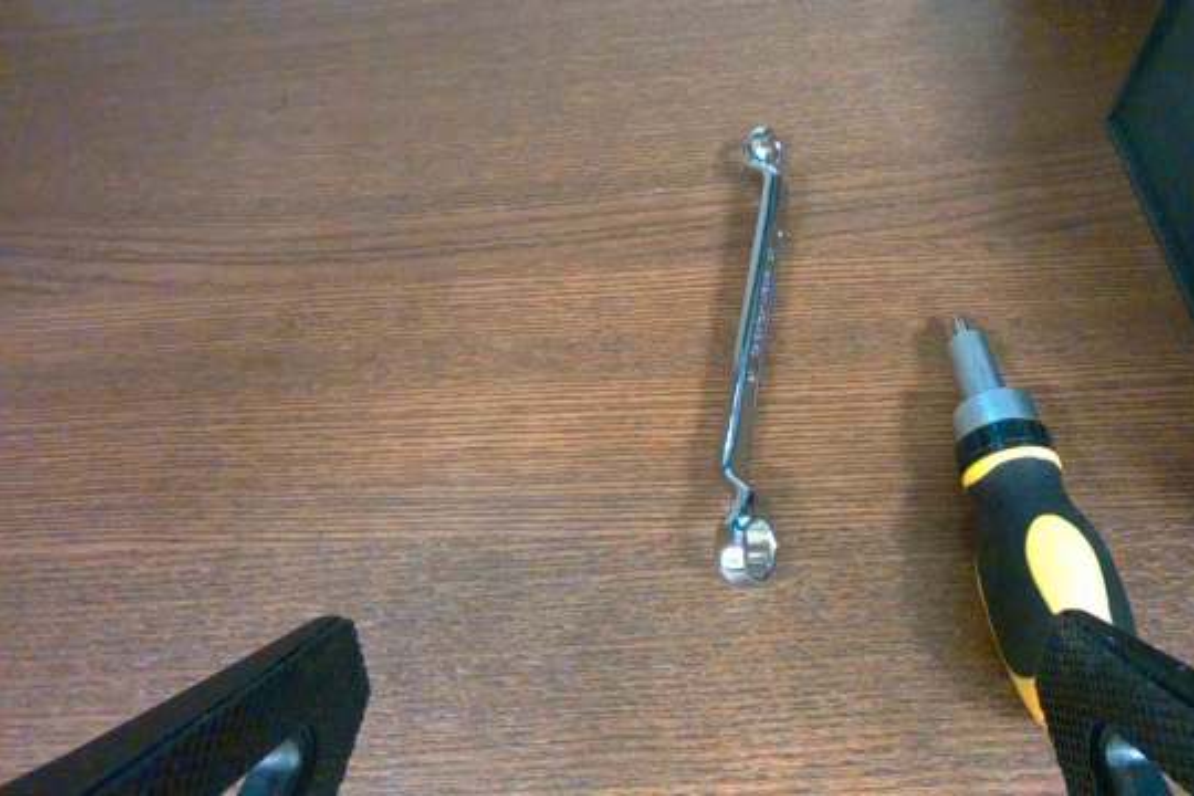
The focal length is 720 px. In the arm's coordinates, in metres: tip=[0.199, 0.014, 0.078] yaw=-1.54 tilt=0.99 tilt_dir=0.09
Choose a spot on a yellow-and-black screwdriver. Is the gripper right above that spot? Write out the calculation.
Yellow-and-black screwdriver: pixel (1046, 573)
Where the gripper would land: (733, 730)
Error right in the picture ≈ 0.071 m
Error up in the picture ≈ 0.029 m
Picture right, in the arm's axes = (cos(yaw), sin(yaw)) = (cos(-1.54), sin(-1.54)) = (0.031, -1.000)
Picture up, in the arm's axes = (-sin(yaw), cos(yaw)) = (1.000, 0.031)
Move = error right * picture right + error up * picture up = 0.071 * (0.031, -1.000) + 0.029 * (1.000, 0.031) = (0.031, -0.070) m
Goal = tip + move = (0.199, 0.014) + (0.031, -0.070) = (0.230, -0.056) m
Length of the move = sqrt(0.031^2 + (-0.070)^2) = 0.077 m
Lined up (within 0.02 m)? 0.077 >= 0.02, so no
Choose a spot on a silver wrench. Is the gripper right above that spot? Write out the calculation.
Silver wrench: pixel (746, 549)
Where the gripper would land: (733, 730)
Error right in the picture ≈ 0.004 m
Error up in the picture ≈ 0.045 m
Picture right, in the arm's axes = (cos(yaw), sin(yaw)) = (cos(-1.54), sin(-1.54)) = (0.031, -1.000)
Picture up, in the arm's axes = (-sin(yaw), cos(yaw)) = (1.000, 0.031)
Move = error right * picture right + error up * picture up = 0.004 * (0.031, -1.000) + 0.045 * (1.000, 0.031) = (0.045, -0.003) m
Goal = tip + move = (0.199, 0.014) + (0.045, -0.003) = (0.244, 0.011) m
Length of the move = sqrt(0.045^2 + (-0.003)^2) = 0.045 m
Lined up (within 0.02 m)? 0.045 >= 0.02, so no
